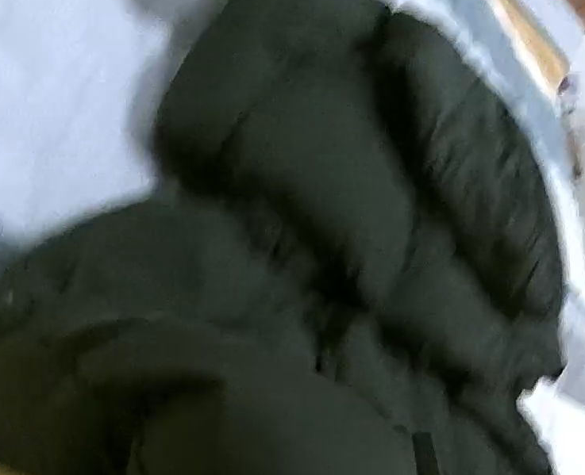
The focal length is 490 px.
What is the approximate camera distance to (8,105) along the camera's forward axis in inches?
9.14

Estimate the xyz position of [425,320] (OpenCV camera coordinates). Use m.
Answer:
(0.083, 0.052, 0.294)

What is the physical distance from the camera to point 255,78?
0.945 feet

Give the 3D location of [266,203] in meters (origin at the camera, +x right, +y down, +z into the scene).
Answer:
(-0.014, -0.018, 0.264)

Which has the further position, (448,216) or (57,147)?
(448,216)

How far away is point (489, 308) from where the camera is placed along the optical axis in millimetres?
329

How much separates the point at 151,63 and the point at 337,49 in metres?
0.13

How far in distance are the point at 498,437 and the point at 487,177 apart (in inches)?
8.83

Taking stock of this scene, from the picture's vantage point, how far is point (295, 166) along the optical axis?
0.875ft

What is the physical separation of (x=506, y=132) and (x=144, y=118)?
291 millimetres

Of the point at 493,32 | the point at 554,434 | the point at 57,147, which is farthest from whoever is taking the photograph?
the point at 493,32

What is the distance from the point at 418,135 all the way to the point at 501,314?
148mm

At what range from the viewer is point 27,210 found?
0.748 ft

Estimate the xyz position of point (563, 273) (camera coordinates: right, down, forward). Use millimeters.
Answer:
(236, 26, 381)

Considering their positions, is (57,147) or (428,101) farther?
(428,101)

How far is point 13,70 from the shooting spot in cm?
23.9

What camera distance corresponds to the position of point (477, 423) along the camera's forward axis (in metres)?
0.35

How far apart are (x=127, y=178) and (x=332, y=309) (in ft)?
0.47

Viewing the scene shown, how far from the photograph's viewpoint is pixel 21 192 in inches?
8.99

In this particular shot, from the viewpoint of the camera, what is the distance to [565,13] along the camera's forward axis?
1.32 metres

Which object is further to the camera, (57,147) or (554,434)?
(554,434)

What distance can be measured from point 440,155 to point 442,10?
59.7 cm

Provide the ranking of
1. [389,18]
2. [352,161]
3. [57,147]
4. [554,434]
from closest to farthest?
[57,147] → [352,161] → [389,18] → [554,434]
